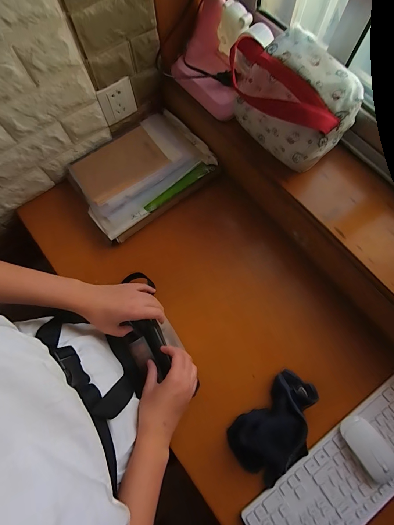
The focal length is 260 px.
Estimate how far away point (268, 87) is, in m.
0.423
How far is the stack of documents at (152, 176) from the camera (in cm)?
67.1
